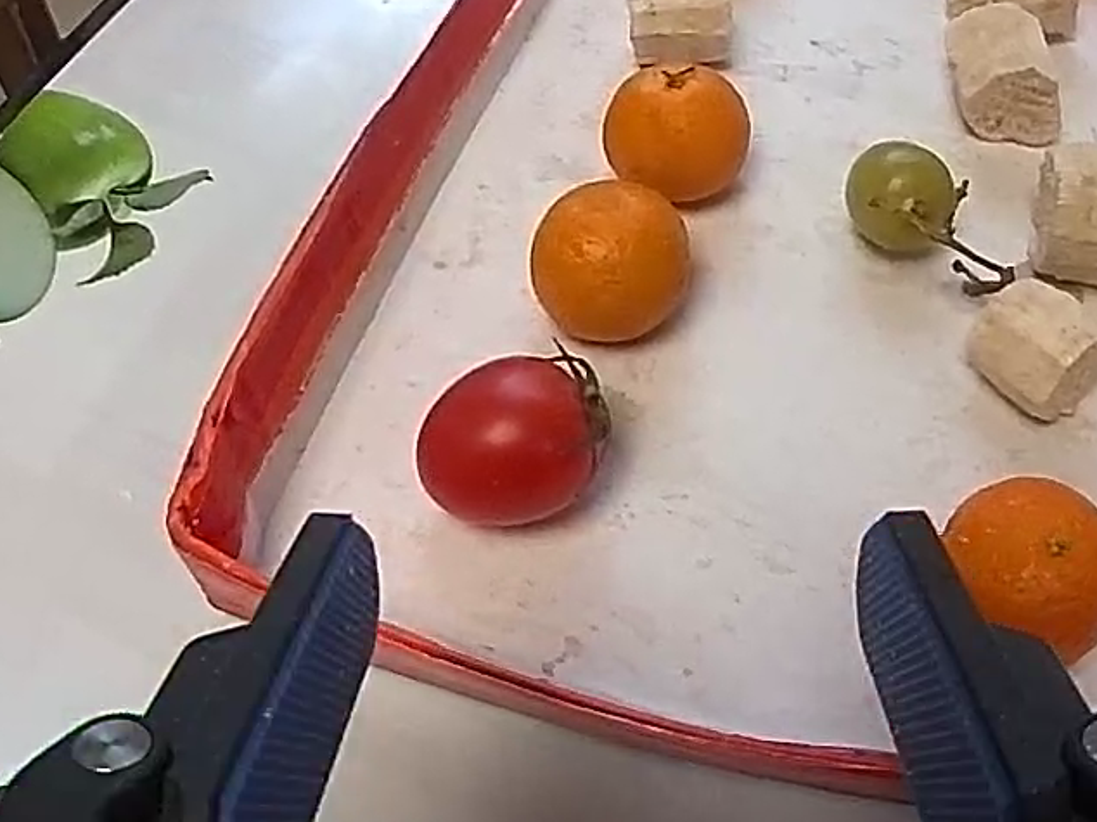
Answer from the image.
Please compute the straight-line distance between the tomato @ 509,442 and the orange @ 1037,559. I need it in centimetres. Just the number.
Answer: 9.5
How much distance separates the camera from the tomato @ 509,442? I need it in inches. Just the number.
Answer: 7.4
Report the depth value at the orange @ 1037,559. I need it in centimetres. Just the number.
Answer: 16.6
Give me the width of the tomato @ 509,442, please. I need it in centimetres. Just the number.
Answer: 3.5
